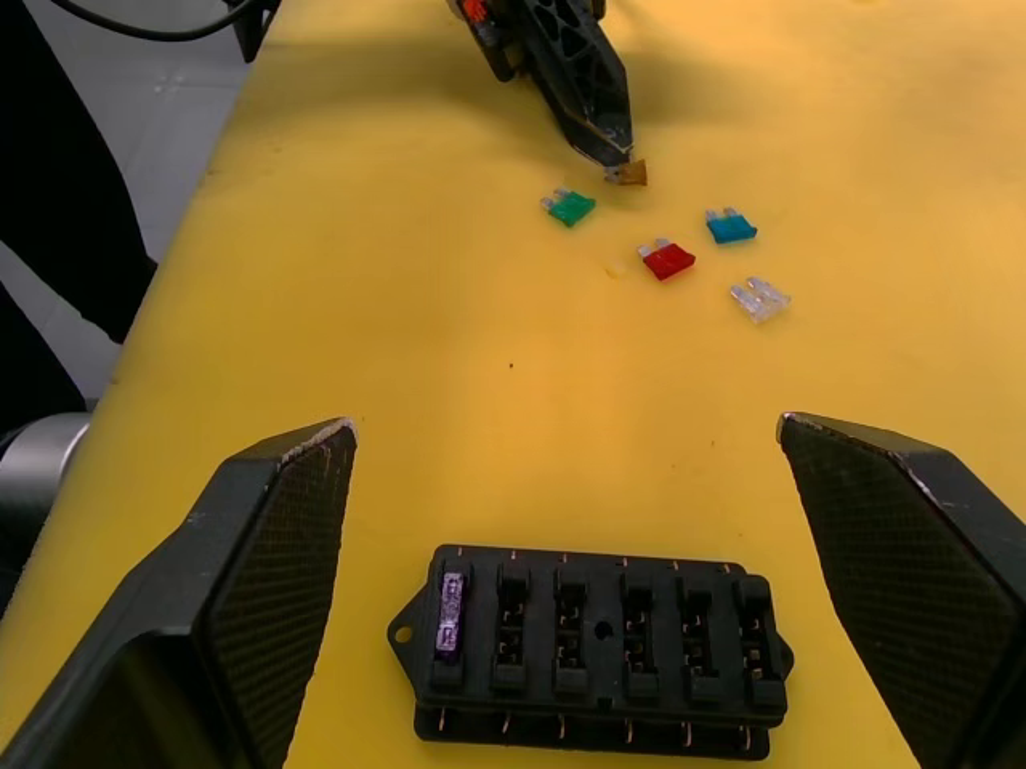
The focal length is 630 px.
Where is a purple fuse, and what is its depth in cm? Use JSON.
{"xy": [451, 611], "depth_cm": 15.0}
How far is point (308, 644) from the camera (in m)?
0.08
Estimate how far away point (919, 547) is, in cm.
7.0
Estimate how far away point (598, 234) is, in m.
0.26
